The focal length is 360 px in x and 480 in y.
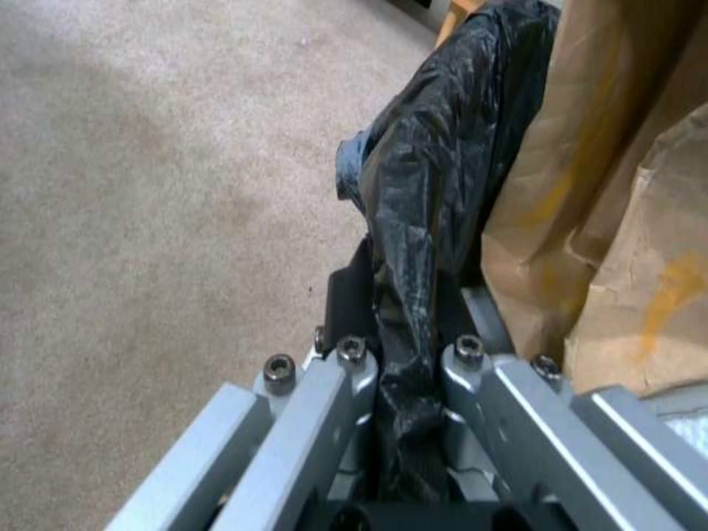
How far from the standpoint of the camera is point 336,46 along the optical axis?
1009 millimetres

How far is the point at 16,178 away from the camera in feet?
1.649

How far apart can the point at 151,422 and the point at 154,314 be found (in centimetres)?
11.1

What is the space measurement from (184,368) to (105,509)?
129 millimetres

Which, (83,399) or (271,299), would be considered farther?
(271,299)

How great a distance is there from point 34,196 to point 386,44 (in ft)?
3.080

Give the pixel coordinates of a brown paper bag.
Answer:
(612, 222)

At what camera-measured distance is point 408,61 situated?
1.102 meters

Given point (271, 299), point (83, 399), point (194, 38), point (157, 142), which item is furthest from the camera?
point (194, 38)

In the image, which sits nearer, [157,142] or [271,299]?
[271,299]

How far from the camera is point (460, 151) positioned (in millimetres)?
152

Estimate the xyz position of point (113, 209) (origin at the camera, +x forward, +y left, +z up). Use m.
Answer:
(0.523, 0.354, 0.063)

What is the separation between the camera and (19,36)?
64.9 cm

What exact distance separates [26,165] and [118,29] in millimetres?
355

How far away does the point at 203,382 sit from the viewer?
43.7cm

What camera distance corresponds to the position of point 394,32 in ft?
3.900

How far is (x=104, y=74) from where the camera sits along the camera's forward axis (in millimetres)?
667

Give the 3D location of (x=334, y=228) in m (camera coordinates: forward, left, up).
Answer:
(0.640, 0.035, 0.050)

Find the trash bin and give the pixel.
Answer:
(435, 184)
